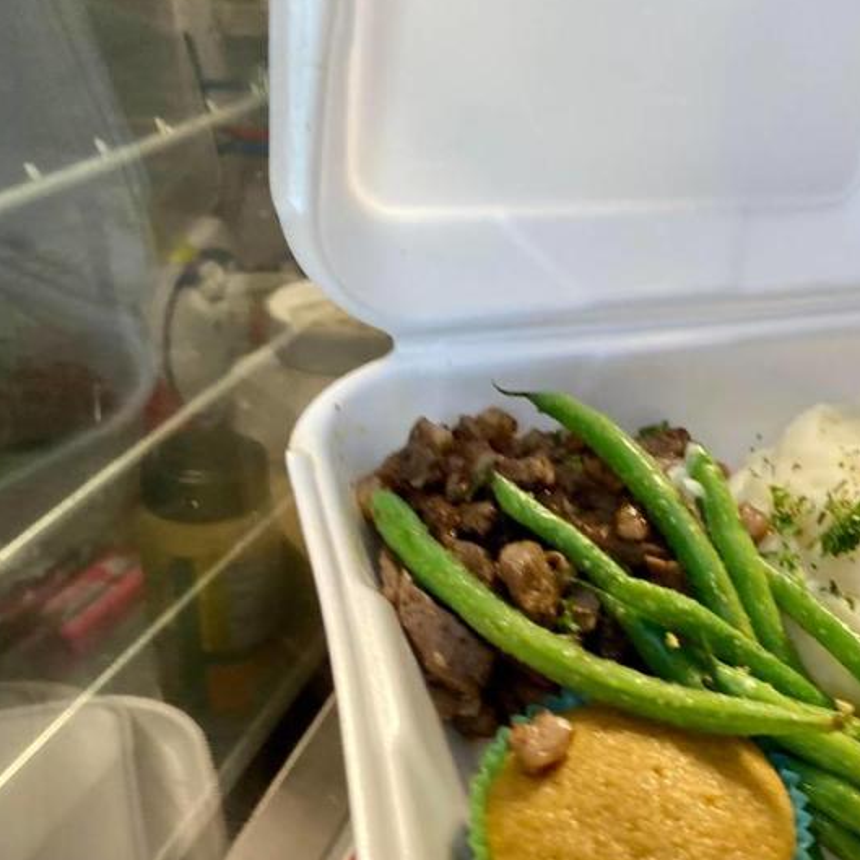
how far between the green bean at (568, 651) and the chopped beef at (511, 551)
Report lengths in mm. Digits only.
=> 31
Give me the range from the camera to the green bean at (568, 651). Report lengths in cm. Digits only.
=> 30.6
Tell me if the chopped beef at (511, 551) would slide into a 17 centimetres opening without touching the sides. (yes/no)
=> yes
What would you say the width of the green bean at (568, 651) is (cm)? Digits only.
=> 0.9
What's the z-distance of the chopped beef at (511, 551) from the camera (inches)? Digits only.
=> 12.7
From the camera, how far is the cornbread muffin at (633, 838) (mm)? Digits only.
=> 281
